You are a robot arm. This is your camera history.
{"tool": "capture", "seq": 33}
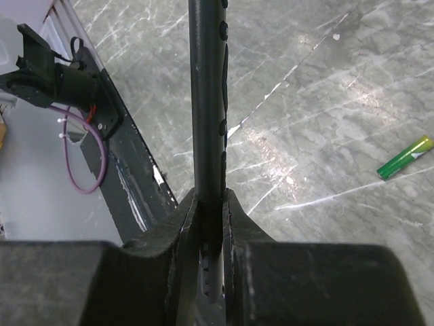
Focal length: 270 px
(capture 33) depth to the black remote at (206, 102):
0.10 m
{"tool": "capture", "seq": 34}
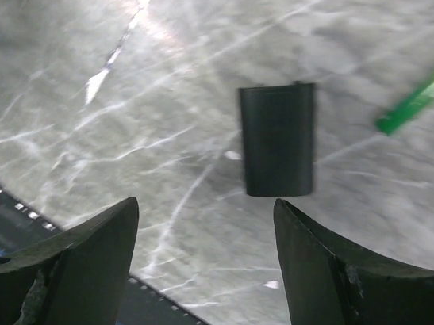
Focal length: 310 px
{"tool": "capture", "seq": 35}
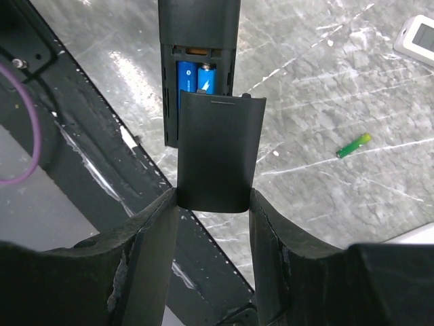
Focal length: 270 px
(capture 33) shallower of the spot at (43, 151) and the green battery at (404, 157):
the green battery at (404, 157)
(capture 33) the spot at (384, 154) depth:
0.22 m
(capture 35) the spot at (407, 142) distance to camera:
0.34 m
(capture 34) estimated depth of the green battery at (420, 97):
0.15 m
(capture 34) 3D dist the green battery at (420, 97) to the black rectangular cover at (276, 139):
0.07 m
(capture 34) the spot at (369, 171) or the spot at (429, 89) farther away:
the spot at (369, 171)
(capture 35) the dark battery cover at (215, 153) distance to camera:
0.13 m
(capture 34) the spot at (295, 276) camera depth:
0.10 m
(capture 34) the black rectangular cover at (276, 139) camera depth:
0.17 m
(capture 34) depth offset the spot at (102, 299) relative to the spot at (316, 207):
-0.09 m
